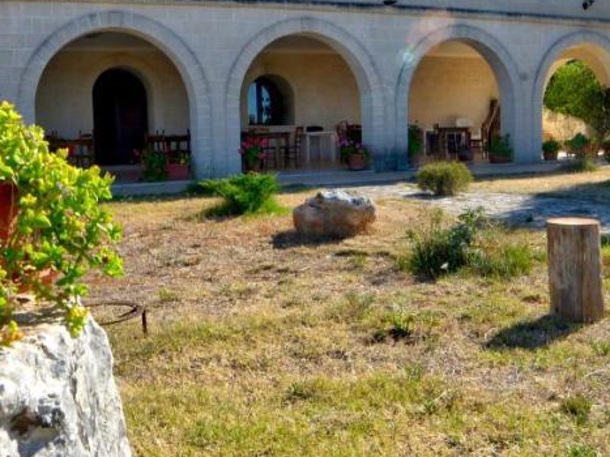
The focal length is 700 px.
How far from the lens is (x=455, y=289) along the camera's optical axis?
5.82m

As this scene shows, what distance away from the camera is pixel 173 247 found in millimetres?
7732

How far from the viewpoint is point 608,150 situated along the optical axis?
17.3m

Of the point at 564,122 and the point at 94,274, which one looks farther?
the point at 564,122

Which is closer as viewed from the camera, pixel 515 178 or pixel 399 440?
pixel 399 440

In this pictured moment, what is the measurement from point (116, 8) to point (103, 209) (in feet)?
38.2

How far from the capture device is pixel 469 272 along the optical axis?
631 centimetres

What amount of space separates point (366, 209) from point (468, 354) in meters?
3.86

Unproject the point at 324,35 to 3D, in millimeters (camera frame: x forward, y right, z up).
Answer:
(14337, 383, 3973)

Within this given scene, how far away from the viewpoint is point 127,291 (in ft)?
20.0

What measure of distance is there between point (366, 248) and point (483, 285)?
1633 millimetres

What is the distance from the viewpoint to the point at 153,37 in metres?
12.9

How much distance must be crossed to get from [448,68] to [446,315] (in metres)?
15.2

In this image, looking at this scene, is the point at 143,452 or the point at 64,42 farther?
the point at 64,42

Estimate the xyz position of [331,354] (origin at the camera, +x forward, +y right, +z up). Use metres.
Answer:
(4.45, 0.16, -0.78)

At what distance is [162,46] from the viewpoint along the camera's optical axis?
13.2 m

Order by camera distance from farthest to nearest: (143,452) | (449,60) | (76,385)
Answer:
(449,60), (143,452), (76,385)

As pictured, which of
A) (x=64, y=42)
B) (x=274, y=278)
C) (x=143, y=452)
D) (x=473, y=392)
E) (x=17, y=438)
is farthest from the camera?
(x=64, y=42)

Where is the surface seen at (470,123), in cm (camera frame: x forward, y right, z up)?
(1944, 453, 292)

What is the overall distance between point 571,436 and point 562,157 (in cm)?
1507

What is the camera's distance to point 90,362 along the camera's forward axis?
1.88 metres

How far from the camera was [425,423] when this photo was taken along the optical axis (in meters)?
3.44

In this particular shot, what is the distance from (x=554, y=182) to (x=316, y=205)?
6709mm
